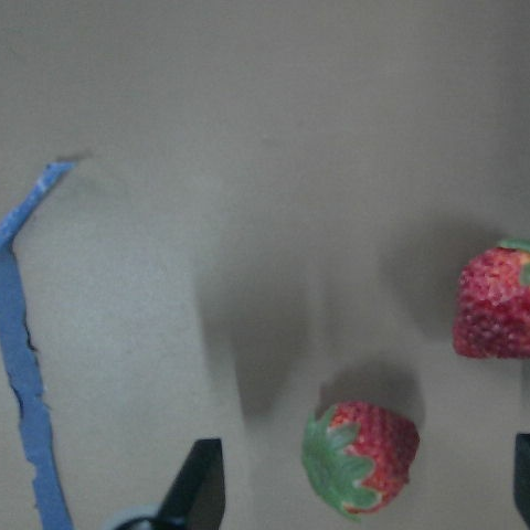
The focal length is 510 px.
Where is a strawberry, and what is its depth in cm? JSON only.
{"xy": [359, 449], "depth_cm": 14.6}
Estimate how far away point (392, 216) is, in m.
0.145
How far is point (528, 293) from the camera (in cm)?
12.7
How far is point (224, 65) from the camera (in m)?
0.131
